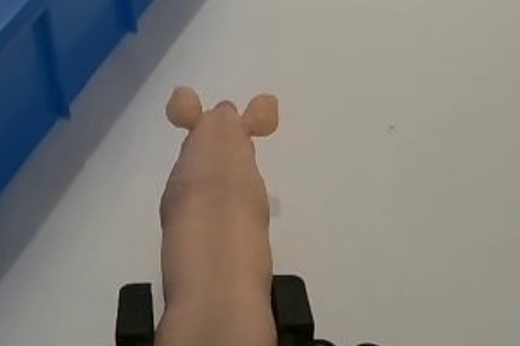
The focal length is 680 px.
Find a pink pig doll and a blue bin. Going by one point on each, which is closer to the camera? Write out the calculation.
Pink pig doll: pixel (218, 208), depth ~ 16.9 cm
Blue bin: pixel (82, 0), depth ~ 21.5 cm
Comparison: 16.9 < 21.5
Answer: pink pig doll
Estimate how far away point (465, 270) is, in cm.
21.5
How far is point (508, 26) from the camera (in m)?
0.28
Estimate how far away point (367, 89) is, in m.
0.26
